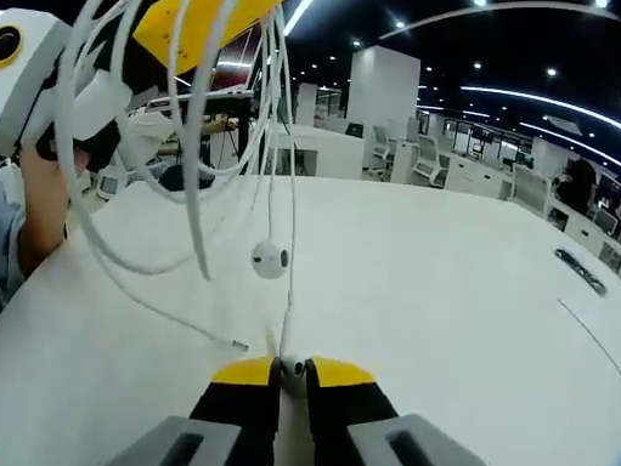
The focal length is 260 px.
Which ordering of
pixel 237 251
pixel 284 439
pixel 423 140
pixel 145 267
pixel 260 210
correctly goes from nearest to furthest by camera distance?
1. pixel 284 439
2. pixel 145 267
3. pixel 237 251
4. pixel 260 210
5. pixel 423 140

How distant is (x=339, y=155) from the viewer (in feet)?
6.484

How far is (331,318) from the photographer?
17.5 cm

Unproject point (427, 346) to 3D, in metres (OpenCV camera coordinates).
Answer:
(0.084, 0.079, 0.155)

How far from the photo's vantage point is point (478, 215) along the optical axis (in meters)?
0.465

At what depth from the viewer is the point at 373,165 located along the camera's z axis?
4438mm

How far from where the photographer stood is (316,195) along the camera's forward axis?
425mm

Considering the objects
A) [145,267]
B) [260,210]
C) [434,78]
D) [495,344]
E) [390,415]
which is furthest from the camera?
[434,78]

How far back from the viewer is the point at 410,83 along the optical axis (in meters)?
3.854

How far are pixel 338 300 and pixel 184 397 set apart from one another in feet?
0.432

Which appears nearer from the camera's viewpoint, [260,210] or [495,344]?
[495,344]

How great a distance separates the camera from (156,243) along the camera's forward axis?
0.785 ft

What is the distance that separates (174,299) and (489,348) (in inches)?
9.85

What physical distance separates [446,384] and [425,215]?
1.068 feet

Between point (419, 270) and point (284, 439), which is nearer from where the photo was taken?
point (284, 439)

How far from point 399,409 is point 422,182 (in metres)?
3.701

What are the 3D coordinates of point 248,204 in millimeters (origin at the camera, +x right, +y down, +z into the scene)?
(-88, -42, 358)

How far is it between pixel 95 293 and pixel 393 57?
201.00 inches

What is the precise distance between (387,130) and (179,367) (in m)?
4.681

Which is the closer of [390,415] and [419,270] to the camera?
[390,415]

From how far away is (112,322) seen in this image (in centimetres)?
13.5

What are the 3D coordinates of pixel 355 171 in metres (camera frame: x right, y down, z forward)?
(0.372, -0.506, 2.046)

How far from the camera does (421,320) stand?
17.8cm
